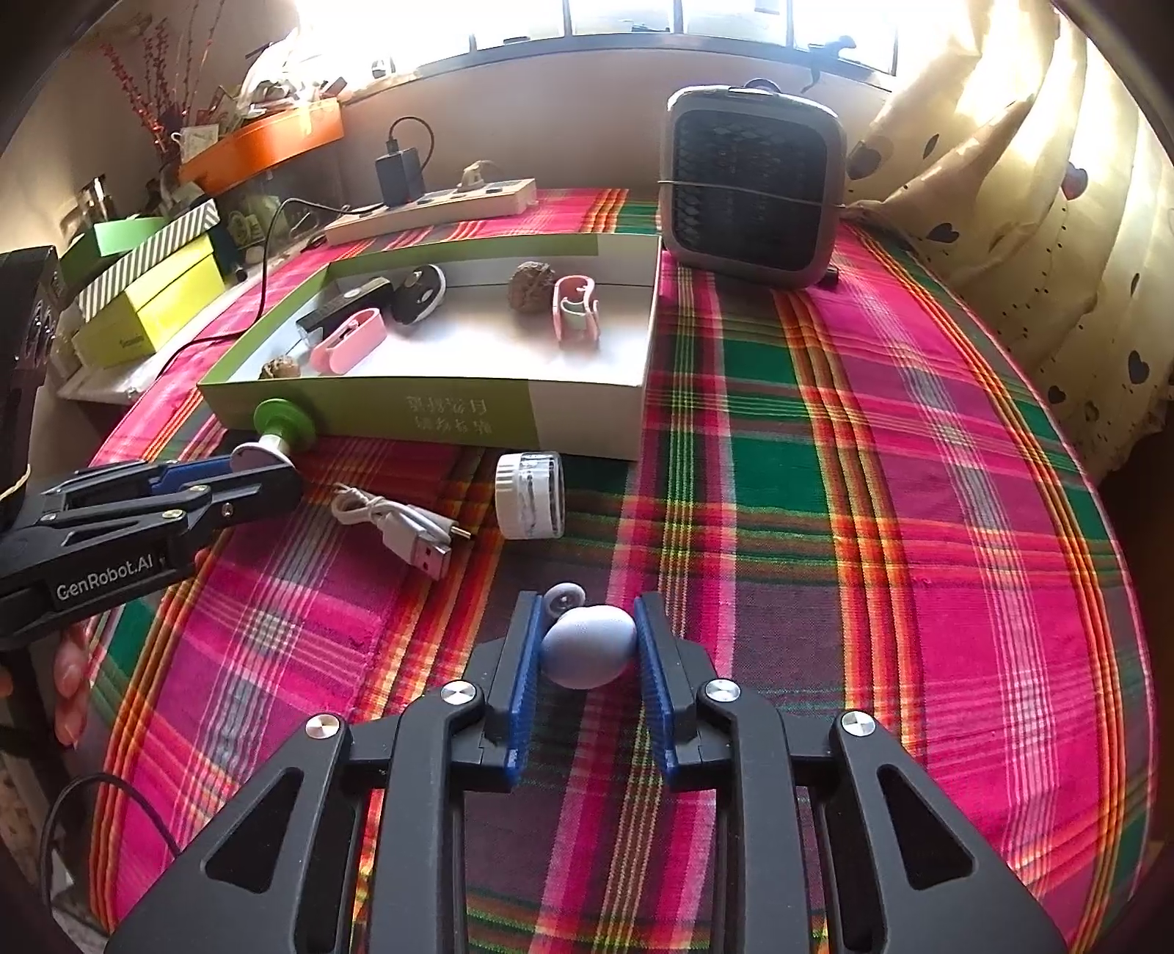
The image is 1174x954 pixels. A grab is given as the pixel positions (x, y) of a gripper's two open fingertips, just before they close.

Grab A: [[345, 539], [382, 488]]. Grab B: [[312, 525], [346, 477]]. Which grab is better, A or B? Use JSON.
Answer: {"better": "A", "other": "slips"}

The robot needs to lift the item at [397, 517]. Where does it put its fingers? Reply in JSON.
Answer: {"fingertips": [[359, 563], [425, 489]]}

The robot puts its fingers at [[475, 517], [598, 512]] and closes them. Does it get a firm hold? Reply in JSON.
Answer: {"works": true}

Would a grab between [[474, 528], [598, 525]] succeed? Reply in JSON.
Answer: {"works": true}

